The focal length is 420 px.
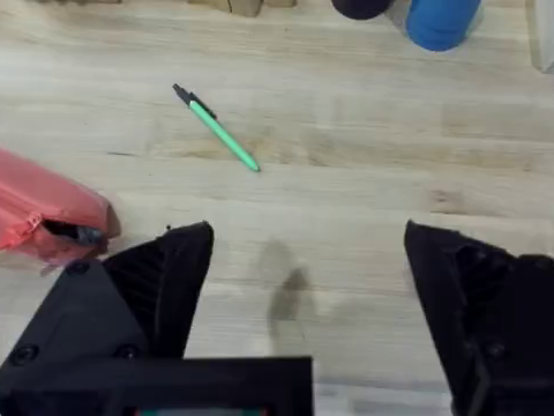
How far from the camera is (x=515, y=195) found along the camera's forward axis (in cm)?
44.4

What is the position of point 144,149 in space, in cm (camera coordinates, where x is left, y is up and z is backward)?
(14.9, 6.7, -49.1)

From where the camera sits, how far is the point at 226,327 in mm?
433

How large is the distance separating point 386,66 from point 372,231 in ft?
0.669

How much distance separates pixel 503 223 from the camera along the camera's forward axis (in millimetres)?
437

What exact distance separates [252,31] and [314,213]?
244 mm

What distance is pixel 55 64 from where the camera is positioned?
529mm

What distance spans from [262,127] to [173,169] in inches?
4.35

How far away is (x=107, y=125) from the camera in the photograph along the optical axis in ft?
1.648

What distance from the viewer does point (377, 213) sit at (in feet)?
1.479

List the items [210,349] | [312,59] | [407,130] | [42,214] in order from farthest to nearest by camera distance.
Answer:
[312,59] → [407,130] → [210,349] → [42,214]

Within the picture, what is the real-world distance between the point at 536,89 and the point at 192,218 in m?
0.424

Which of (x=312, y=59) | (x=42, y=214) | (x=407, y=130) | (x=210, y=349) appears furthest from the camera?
(x=312, y=59)

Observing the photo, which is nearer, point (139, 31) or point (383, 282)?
point (383, 282)

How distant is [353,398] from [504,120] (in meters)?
0.346

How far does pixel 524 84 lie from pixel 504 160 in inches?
3.99

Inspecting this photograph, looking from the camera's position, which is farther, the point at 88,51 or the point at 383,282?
the point at 88,51

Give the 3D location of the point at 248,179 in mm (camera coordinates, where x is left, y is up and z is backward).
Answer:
(31, 32, -472)

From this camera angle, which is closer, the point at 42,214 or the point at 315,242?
the point at 42,214

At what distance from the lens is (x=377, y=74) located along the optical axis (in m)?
0.494

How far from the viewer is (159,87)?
0.510 metres

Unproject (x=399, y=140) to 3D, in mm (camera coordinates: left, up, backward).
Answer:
(-140, 77, -471)

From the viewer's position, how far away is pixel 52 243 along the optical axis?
0.403 m
